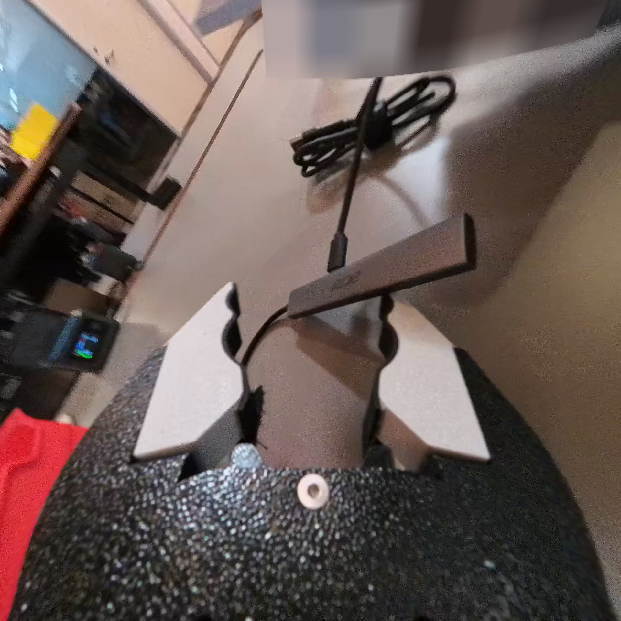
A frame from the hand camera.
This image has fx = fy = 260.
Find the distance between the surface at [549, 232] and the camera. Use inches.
4.9 in
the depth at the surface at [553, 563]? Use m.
0.045 m
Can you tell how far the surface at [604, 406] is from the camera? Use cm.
9.5 cm
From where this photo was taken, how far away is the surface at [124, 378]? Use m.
0.309 m
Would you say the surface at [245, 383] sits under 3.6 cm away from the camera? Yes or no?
no
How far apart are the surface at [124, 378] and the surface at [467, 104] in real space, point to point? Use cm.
41.7 cm
